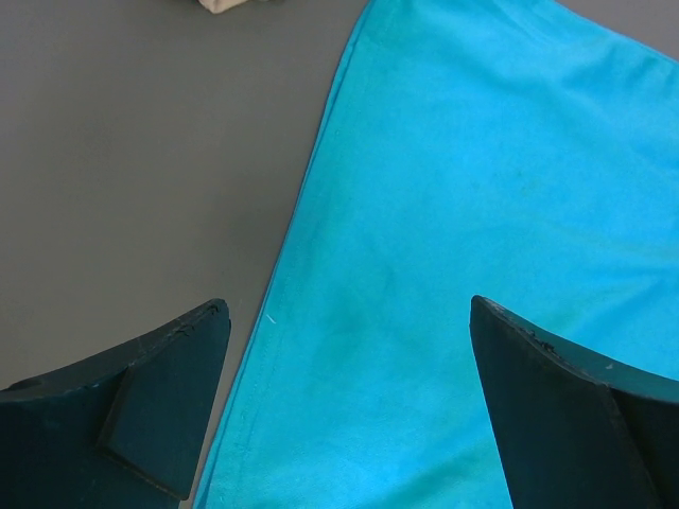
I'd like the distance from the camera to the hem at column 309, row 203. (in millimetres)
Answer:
268 mm
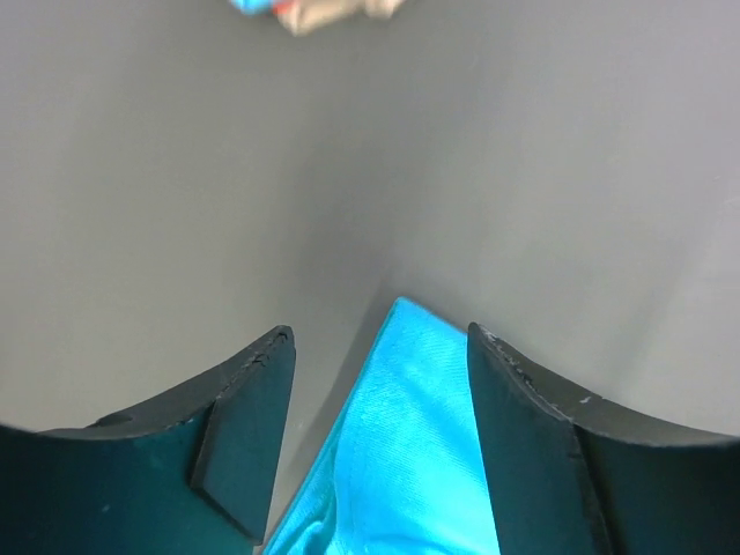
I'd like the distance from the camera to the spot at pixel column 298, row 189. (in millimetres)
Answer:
213 mm
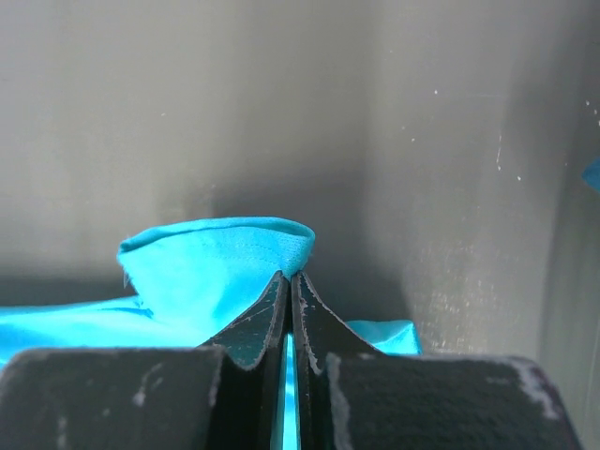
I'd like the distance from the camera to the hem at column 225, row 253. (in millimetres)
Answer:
154 mm
